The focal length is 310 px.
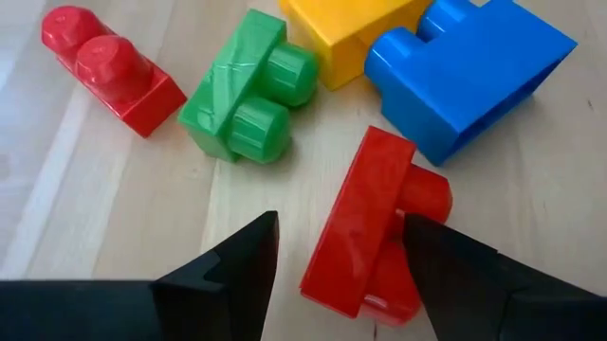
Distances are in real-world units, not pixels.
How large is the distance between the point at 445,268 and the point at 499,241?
51 millimetres

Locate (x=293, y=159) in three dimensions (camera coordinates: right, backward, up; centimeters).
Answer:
(-0.6, -13.3, 0.6)

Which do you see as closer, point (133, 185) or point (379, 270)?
point (379, 270)

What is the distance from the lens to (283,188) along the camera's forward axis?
0.130m

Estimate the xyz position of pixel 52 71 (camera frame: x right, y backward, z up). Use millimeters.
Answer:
(-137, -164, 55)

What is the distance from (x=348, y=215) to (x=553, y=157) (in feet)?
0.305

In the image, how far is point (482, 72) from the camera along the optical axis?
0.107m

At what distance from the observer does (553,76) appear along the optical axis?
13.4cm

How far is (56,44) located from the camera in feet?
0.399

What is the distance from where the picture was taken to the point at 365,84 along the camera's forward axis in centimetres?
14.3

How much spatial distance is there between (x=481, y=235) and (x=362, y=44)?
9.1 cm

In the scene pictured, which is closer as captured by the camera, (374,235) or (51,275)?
(374,235)

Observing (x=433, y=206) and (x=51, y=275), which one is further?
(x=51, y=275)

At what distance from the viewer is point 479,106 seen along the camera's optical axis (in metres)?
0.103

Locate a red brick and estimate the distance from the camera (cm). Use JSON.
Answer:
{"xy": [365, 227], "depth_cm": 9.3}

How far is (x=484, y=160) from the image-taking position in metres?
0.125

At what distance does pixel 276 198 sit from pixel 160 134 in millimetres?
66

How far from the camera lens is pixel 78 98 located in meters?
0.156
